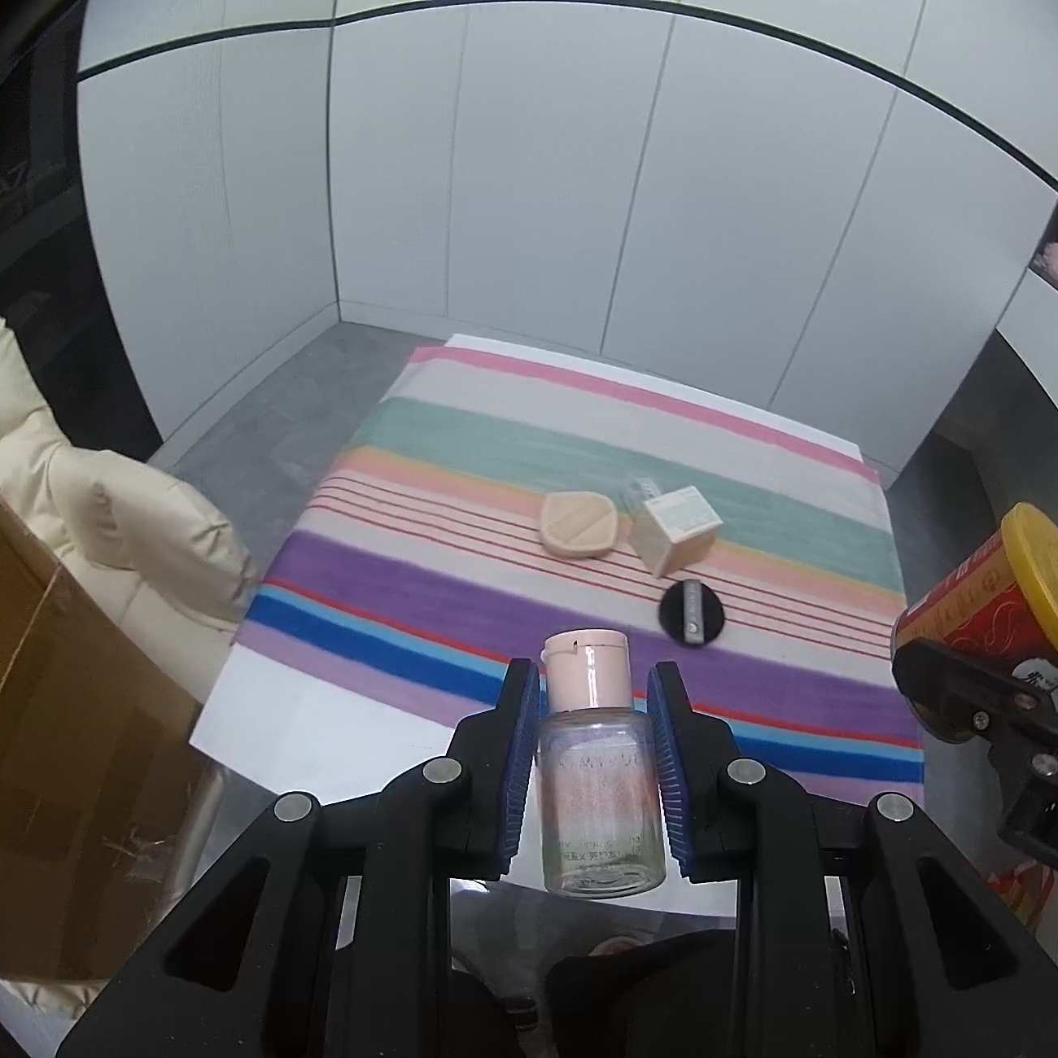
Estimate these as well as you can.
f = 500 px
From the viewpoint of this photo, the beige diamond-shaped puff is 405 mm away.
To fit around the pink cap, the fingers should spread 19 mm.
The z-distance from the camera to the pink cap is 114 mm.
The real width of the beige diamond-shaped puff is roughly 65 mm.
The striped cloth lies at roughly 371 mm from the camera.
